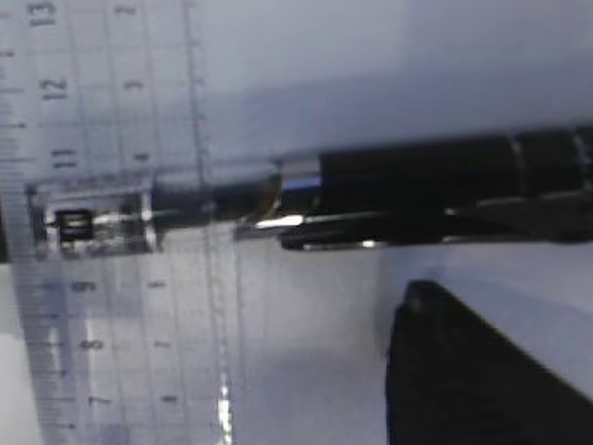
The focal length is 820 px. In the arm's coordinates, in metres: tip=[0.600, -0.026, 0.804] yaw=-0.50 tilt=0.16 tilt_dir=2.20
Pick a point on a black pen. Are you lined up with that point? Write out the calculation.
Black pen: at (200, 205)
Where the gripper would land: (178, 308)
Offset right in the picture ≈ 0.003 m
Offset up in the picture ≈ 0.016 m
Picture right, in the arm's axes = (cos(yaw), sin(yaw)) = (cos(-0.50), sin(-0.50)) = (0.878, -0.479)
Picture up, in the arm's axes = (-sin(yaw), cos(yaw)) = (0.479, 0.878)
Move = offset right × picture right + offset up × picture up = 0.003 × (0.878, -0.479) + 0.016 × (0.479, 0.878) = (0.010, 0.013) m
Target = tip + move = (0.600, -0.026) + (0.010, 0.013) = (0.610, -0.013) m
Distance to move = √(0.010² + 0.013²) = 0.016 m
Lined up (within 0.02 m)? 0.016 < 0.02, so yes
